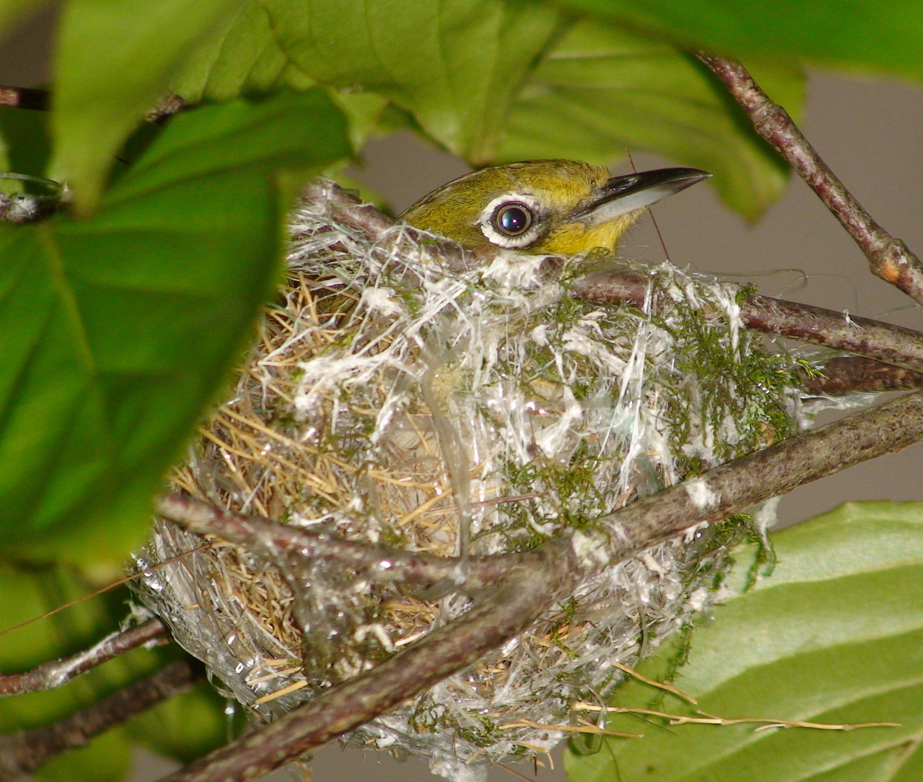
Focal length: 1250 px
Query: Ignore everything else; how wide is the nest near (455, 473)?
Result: About 61 mm.
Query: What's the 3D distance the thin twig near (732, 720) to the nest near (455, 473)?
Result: About 37 mm.
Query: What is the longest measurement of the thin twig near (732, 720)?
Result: About 31 mm.
